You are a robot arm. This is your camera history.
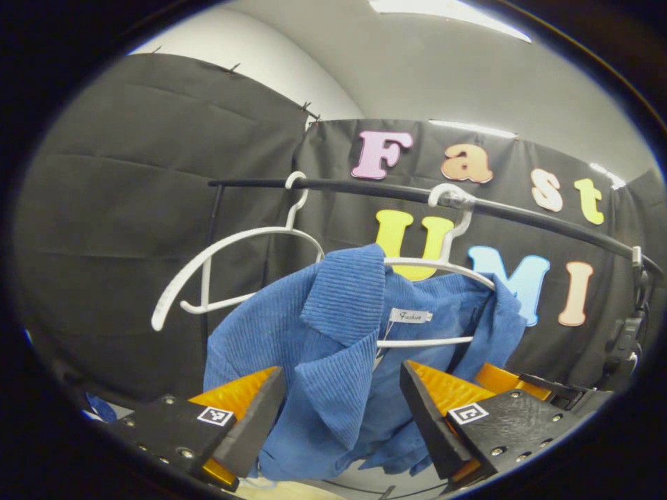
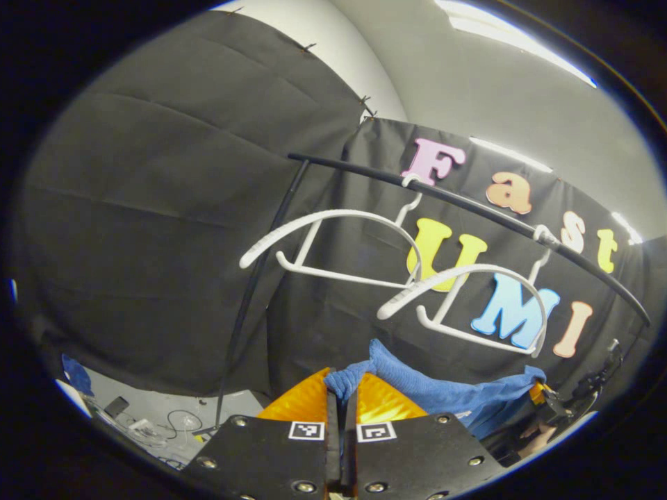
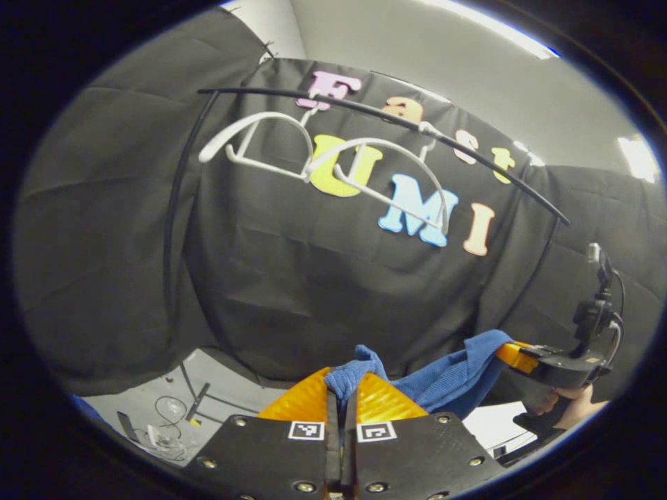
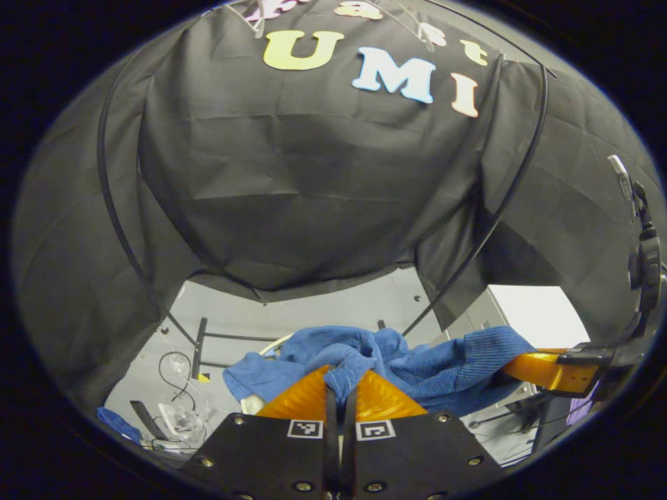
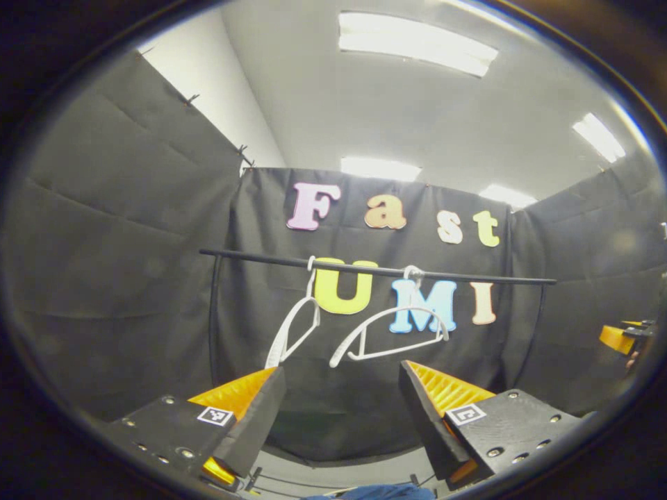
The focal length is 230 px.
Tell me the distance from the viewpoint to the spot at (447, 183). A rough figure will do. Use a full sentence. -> The distance from the camera to the spot at (447, 183) is 334 cm.
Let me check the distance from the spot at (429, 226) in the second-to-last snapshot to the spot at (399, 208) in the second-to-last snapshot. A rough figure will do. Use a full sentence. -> A straight line from the spot at (429, 226) in the second-to-last snapshot to the spot at (399, 208) in the second-to-last snapshot would be 26 cm long.
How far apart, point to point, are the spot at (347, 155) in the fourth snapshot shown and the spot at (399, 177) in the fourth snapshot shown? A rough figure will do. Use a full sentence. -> A straight line from the spot at (347, 155) in the fourth snapshot shown to the spot at (399, 177) in the fourth snapshot shown would be 27 cm long.
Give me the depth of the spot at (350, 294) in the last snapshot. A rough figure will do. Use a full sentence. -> The distance between the camera and the spot at (350, 294) in the last snapshot comes out to 110 cm.
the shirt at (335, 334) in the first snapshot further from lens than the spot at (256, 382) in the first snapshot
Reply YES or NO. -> YES
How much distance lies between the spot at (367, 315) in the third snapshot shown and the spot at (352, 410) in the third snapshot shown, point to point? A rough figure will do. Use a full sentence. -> The distance separating the spot at (367, 315) in the third snapshot shown and the spot at (352, 410) in the third snapshot shown is roughly 103 cm.
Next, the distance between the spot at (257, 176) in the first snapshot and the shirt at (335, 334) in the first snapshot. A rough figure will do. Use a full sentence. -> The distance separating the spot at (257, 176) in the first snapshot and the shirt at (335, 334) in the first snapshot is roughly 103 cm.
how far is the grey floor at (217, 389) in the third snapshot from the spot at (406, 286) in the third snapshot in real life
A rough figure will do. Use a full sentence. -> The spot at (406, 286) in the third snapshot and the grey floor at (217, 389) in the third snapshot sit about 117 cm from each other.
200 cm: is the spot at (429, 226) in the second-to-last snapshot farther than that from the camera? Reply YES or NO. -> NO
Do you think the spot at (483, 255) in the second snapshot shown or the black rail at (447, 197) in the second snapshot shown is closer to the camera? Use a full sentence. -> Looking at the spot at (483, 255) in the second snapshot shown and the black rail at (447, 197) in the second snapshot shown, what sits nearer the lens is the black rail at (447, 197) in the second snapshot shown.
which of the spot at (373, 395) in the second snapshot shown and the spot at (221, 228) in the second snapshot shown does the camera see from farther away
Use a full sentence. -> Looking at the spot at (373, 395) in the second snapshot shown and the spot at (221, 228) in the second snapshot shown, the one further back is the spot at (221, 228) in the second snapshot shown.
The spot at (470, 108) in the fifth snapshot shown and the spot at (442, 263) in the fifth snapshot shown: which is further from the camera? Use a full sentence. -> Of the spot at (470, 108) in the fifth snapshot shown and the spot at (442, 263) in the fifth snapshot shown, the one farther from the camera is the spot at (470, 108) in the fifth snapshot shown.
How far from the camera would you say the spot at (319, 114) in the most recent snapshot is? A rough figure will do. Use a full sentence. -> The range from the camera to the spot at (319, 114) in the most recent snapshot is 216 cm.
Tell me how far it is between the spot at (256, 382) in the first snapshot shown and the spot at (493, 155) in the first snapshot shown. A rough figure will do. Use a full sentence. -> The real-world distance between the spot at (256, 382) in the first snapshot shown and the spot at (493, 155) in the first snapshot shown is approximately 123 cm.
